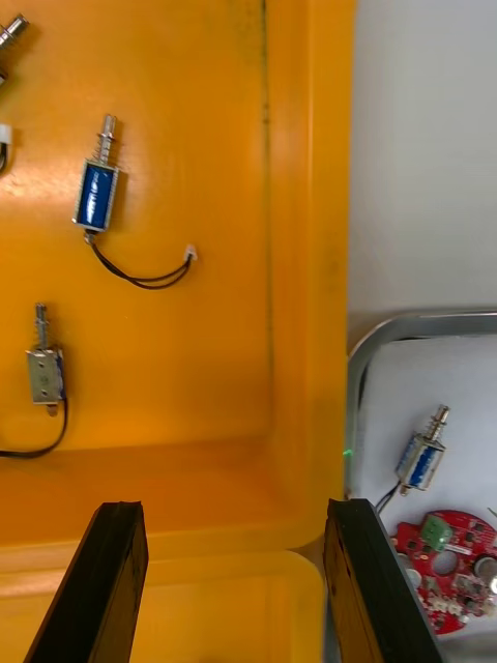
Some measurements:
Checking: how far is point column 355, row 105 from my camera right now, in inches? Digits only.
7.9
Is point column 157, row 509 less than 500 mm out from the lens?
yes
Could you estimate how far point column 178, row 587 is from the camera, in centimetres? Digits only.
26.9
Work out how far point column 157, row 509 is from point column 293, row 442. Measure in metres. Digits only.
0.072
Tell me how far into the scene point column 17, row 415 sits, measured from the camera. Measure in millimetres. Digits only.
228
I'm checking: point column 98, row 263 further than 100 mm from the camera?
yes
